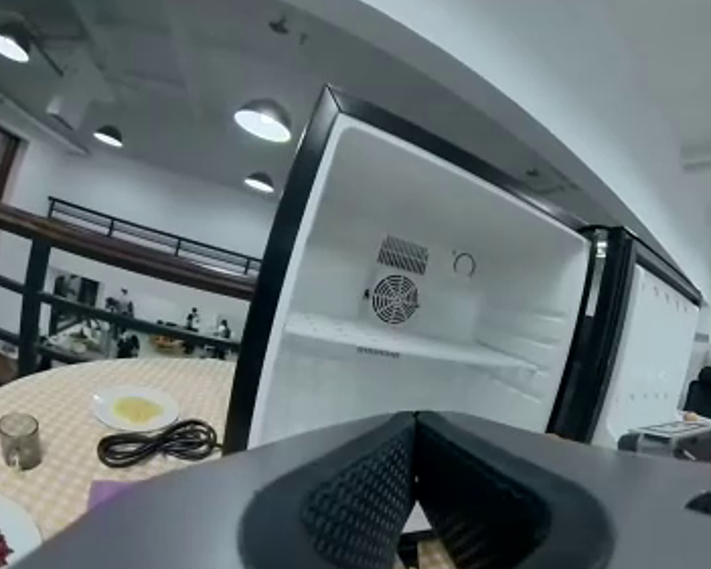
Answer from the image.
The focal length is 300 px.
Input: depth of the surface at (442, 351)
(Unit: millimeters) Answer in a sentence.
Output: Seen from the camera, the surface at (442, 351) lies at a depth of 349 mm.
Input: Distance of the surface at (402, 507) from camera < 70 mm? True or false?
Output: False
Input: Depth to the surface at (223, 23), please. (Unit: millimeters) Answer in a sentence.
Output: From the viewpoint of this photo, the surface at (223, 23) is 2115 mm away.
Input: Does the surface at (355, 154) fall at a range of less than 200 mm from the camera? True or false?
Output: False
Input: distance from camera to the surface at (353, 466) (millimeters)? Answer in a sentence.
Output: The camera depth at the surface at (353, 466) is 76 mm.
